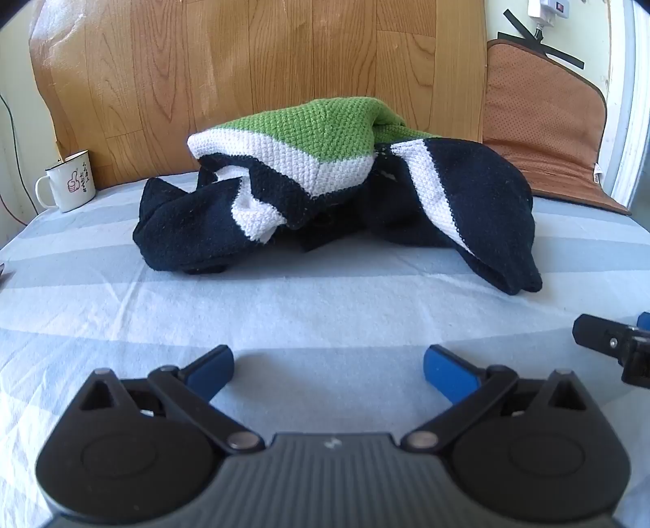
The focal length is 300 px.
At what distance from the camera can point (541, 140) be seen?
383 millimetres

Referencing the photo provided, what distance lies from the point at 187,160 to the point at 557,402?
0.47m

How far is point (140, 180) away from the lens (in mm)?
389

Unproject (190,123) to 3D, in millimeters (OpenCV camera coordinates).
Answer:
(-197, -205, 358)

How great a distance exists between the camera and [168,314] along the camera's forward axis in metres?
0.17

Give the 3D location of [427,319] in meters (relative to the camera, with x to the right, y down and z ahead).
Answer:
(0.057, 0.029, 0.173)

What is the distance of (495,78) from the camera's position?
13.55 inches

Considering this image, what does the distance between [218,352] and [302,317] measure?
0.207 feet

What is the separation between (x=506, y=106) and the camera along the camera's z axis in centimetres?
36.8

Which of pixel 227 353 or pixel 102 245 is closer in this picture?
pixel 227 353

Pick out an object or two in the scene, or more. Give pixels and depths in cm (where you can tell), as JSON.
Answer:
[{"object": "small knitted sweater", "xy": [325, 187]}, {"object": "blue-and-white striped sheet", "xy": [325, 309], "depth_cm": 18.0}, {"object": "wooden panel", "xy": [264, 61], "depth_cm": 32.5}, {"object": "white enamel mug", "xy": [69, 181]}]

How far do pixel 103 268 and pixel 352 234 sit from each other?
0.22 meters

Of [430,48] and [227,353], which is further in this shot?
[430,48]

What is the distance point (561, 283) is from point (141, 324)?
12.28 inches

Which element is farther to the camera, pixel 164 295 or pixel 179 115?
pixel 179 115

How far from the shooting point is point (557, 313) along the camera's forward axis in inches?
6.78

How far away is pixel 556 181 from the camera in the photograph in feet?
1.24

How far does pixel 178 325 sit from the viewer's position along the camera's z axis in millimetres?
167
